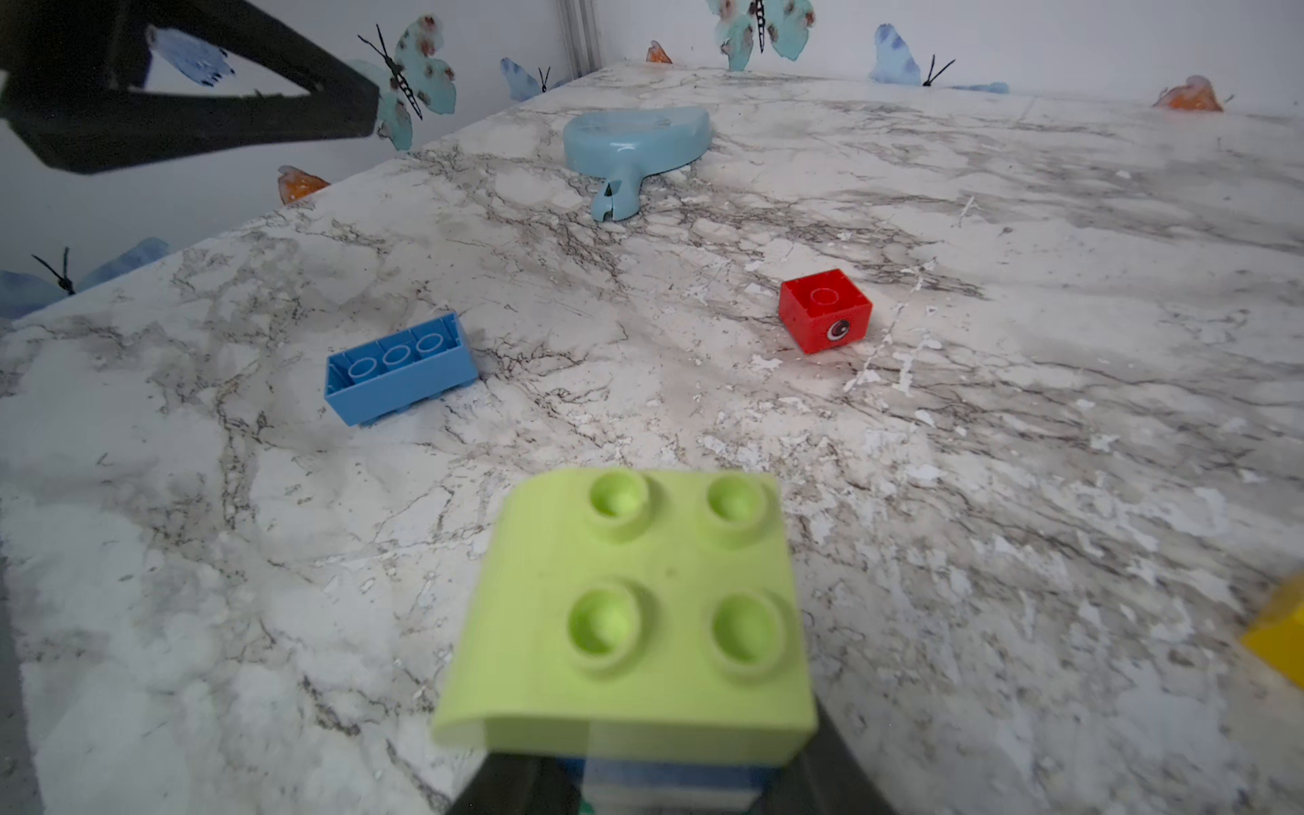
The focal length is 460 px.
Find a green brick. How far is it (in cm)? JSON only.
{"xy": [581, 646], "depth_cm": 5.8}
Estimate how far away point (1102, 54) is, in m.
0.380
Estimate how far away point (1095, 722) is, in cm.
12.3
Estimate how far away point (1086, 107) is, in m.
0.389
